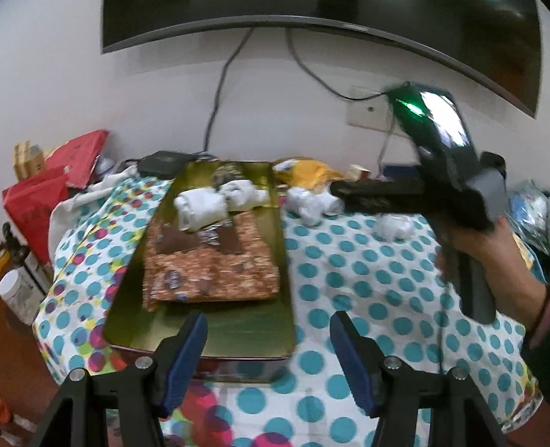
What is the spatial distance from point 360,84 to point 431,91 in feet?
1.100

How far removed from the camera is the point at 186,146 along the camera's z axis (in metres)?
0.543

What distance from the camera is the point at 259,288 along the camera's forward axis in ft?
0.774

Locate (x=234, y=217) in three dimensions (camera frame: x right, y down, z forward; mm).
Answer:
(-49, -8, 292)

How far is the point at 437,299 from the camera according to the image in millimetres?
258

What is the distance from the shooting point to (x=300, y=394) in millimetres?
169

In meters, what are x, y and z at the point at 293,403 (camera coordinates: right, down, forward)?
(0.016, 0.149, 0.162)

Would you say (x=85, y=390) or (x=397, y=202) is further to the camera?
(x=397, y=202)

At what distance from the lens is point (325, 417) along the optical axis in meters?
0.152

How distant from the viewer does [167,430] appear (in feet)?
0.424

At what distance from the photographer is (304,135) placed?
505 millimetres

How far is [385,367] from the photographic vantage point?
0.067m

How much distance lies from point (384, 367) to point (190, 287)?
18.8 cm

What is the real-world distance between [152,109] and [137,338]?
0.516 m

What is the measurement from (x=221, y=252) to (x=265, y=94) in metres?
0.372

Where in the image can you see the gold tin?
(213, 332)

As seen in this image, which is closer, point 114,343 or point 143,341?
point 114,343

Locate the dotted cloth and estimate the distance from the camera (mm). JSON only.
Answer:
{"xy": [351, 291], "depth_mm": 267}

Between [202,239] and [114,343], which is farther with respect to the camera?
[202,239]
